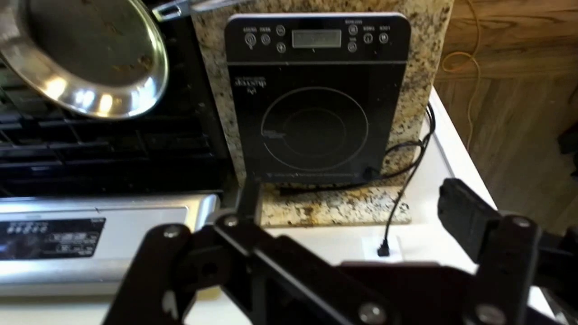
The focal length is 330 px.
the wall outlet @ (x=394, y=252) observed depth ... 72.5 centimeters
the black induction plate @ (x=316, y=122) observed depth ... 62.0 centimeters
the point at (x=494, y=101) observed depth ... 175.2 centimeters
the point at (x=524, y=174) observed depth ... 209.6 centimeters
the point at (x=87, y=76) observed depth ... 57.9 centimeters
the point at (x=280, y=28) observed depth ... 50.9 centimeters
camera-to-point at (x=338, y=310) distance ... 7.0 centimeters
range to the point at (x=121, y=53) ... 55.5 centimeters
